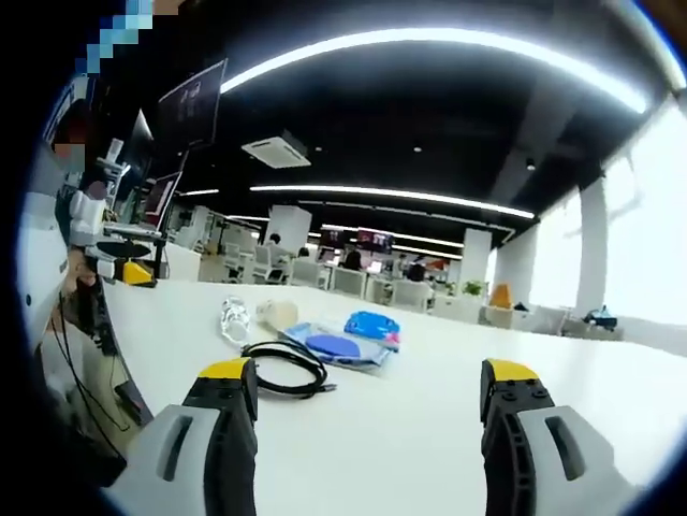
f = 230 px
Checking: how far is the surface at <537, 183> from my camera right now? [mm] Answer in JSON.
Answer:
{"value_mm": 2935}
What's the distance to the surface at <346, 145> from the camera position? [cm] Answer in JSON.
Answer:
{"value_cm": 331.9}
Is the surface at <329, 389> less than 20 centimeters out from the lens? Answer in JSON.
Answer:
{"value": false}
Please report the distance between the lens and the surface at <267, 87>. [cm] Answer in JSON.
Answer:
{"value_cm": 211.4}
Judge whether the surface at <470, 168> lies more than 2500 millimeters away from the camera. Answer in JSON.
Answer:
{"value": true}
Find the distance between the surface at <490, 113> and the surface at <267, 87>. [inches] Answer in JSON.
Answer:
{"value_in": 111.7}
